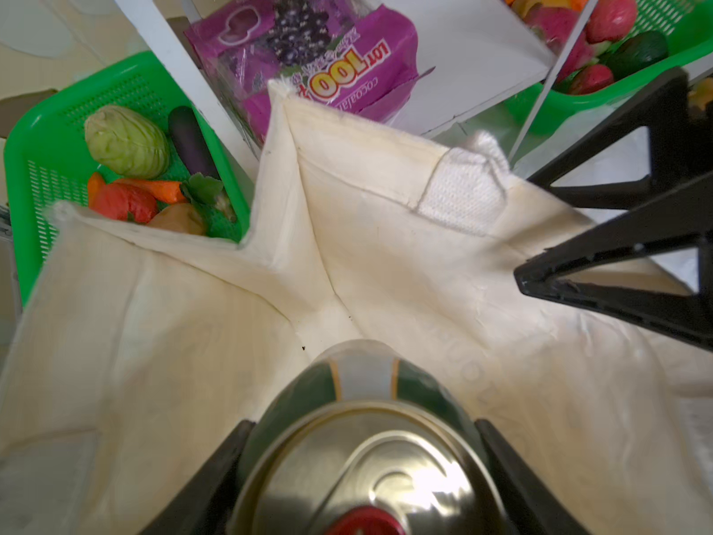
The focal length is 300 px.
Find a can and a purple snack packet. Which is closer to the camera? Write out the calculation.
Can: at (364, 452), depth ≈ 6.5 cm
Purple snack packet: at (344, 56), depth ≈ 21.6 cm
Comparison: 6.5 < 21.6
Answer: can
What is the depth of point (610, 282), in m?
0.126
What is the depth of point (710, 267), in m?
0.097
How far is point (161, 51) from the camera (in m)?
0.128
